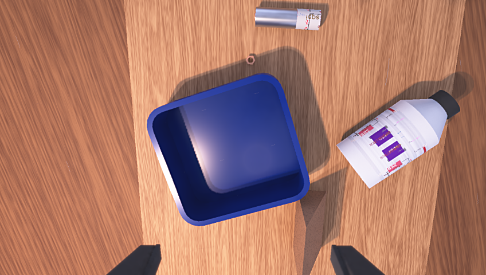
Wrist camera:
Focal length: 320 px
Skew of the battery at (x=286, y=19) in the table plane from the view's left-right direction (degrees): 3°
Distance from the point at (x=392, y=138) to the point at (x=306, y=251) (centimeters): 15cm
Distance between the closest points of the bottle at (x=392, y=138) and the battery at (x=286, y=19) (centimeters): 12cm
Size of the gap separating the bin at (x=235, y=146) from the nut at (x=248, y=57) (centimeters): 1cm
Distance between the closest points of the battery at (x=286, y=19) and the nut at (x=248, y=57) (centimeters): 3cm
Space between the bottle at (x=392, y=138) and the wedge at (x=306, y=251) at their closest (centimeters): 4cm
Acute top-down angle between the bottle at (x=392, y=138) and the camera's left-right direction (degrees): 38°
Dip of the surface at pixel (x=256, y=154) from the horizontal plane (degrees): 0°
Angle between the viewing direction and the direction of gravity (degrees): 14°
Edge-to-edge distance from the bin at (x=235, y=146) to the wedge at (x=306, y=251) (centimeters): 1cm
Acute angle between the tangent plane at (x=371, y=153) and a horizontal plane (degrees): 23°
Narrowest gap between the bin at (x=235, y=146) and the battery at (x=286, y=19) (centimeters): 5cm
